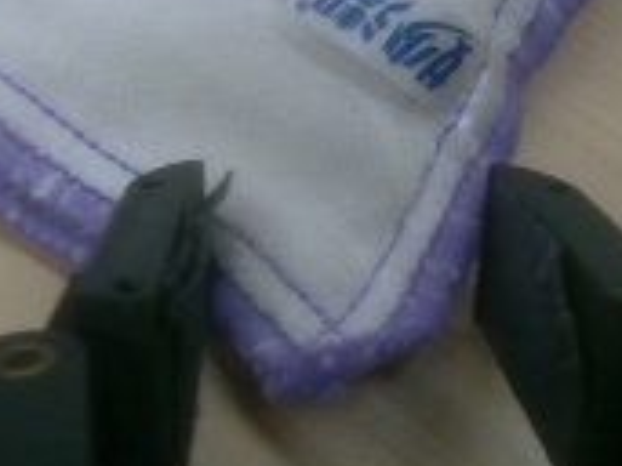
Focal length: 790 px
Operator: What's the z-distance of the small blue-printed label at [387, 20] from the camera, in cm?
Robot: Roughly 11.6 centimeters.
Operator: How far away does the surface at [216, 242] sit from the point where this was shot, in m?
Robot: Roughly 0.094 meters.
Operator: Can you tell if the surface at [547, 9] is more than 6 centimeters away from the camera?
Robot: Yes.
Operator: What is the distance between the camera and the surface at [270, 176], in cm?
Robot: Roughly 10.4 centimeters.
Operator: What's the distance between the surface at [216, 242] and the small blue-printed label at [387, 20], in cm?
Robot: Roughly 4.5 centimeters.
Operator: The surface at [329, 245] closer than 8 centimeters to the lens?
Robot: No.
